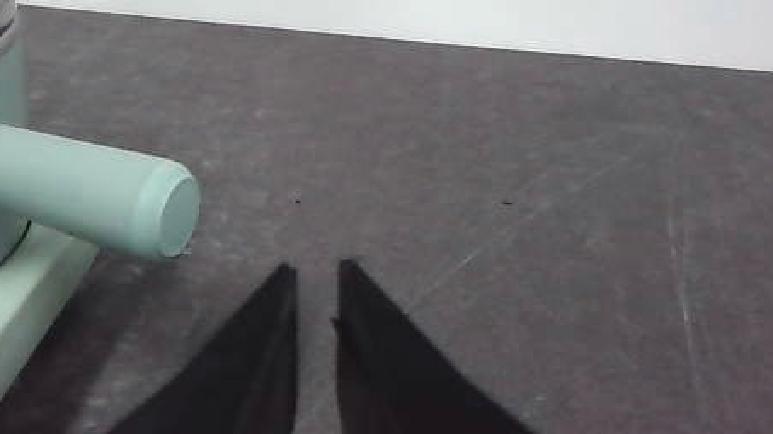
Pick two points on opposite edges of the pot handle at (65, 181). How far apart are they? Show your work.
Actual span: about 2.8 cm
Opposite edges: (54, 228), (76, 140)
Apparent span = sqrt((76 - 54)^2 + (228 - 140)^2) = 91 px
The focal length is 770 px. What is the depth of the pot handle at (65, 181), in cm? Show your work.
Depth = focal length * actual span / apparent span = 770 * 2.8 / 91 = 23.7 cm
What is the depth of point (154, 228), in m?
0.226
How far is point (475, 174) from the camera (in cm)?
49.9
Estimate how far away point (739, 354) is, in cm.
35.4
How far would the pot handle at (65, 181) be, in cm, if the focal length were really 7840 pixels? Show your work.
Depth = focal length * actual span / apparent span = 7840 * 2.8 / 91 = 241.2 cm
